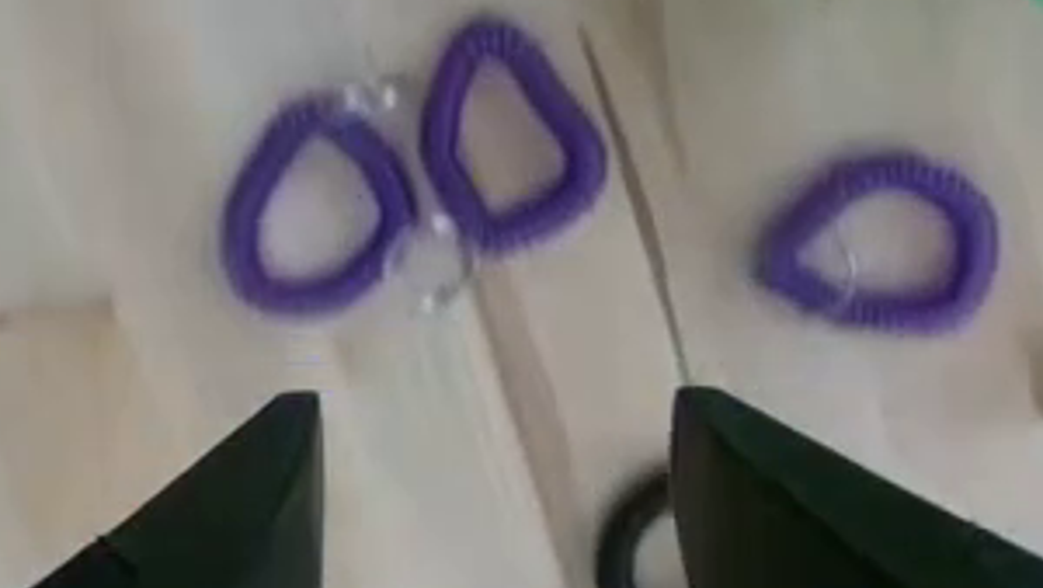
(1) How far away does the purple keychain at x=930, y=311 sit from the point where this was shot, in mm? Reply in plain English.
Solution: The purple keychain at x=930, y=311 lies at roughly 267 millimetres from the camera.
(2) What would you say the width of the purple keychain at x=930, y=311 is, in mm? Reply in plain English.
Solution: The real-world width of the purple keychain at x=930, y=311 is close to 51 millimetres.
